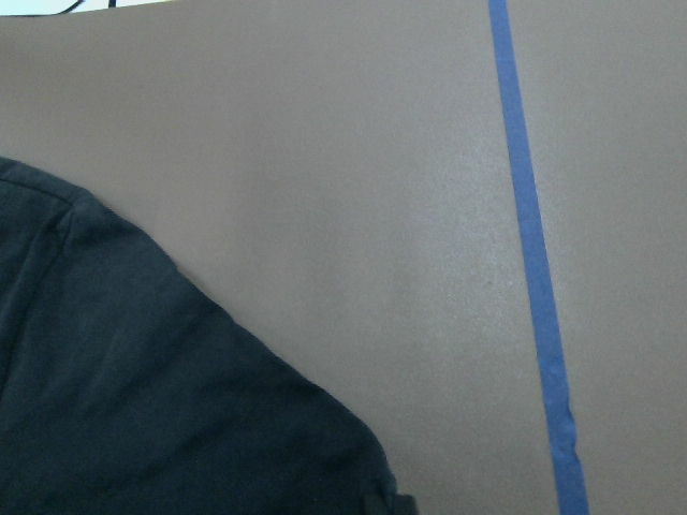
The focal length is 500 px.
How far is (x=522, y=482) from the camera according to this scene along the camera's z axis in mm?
178

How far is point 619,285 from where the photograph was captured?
0.204 meters

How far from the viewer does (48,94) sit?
1.023 ft

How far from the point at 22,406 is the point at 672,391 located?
260 mm

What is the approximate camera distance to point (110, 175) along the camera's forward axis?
0.274 metres

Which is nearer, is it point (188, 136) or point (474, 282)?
point (474, 282)

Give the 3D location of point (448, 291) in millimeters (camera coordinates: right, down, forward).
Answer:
(45, 15, 214)

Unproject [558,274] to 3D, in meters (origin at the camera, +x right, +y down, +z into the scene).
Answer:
(0.091, 0.008, 0.211)

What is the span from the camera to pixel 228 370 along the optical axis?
0.695 feet

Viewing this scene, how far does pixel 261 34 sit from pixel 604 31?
197 millimetres

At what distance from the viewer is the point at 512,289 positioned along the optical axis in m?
0.211

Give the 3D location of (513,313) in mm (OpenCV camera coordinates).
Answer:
(70, 24, 206)

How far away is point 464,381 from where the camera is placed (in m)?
0.196

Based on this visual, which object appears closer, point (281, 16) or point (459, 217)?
point (459, 217)

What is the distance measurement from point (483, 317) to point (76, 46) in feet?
1.027

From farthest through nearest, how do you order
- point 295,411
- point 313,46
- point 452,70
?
point 313,46 > point 452,70 > point 295,411

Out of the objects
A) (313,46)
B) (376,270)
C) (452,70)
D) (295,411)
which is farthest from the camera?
(313,46)

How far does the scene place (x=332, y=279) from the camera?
22.5cm

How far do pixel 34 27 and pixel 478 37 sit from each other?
30.2 centimetres

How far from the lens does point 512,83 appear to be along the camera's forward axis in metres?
0.261

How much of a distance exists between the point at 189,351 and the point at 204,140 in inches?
4.77

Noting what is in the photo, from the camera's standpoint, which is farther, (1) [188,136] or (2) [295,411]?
(1) [188,136]

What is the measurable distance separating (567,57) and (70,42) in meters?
0.313
